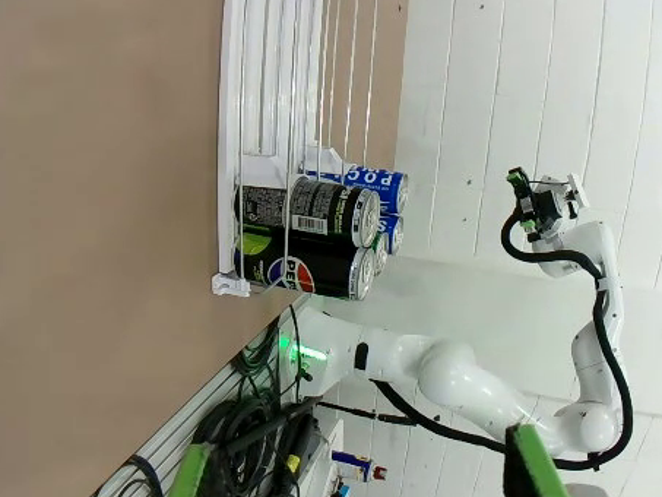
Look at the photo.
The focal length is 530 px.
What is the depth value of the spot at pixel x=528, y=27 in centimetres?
180.0 centimetres.
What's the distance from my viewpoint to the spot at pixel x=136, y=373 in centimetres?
42.6 centimetres.
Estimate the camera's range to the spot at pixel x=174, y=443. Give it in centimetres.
75.1 centimetres.
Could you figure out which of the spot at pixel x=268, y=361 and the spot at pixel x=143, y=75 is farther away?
The spot at pixel x=268, y=361.
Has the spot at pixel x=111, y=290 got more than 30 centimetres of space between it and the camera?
Yep.
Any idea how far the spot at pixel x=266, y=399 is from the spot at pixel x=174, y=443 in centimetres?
29.7 centimetres.
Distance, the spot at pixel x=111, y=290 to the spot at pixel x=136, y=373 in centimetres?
8.5 centimetres.
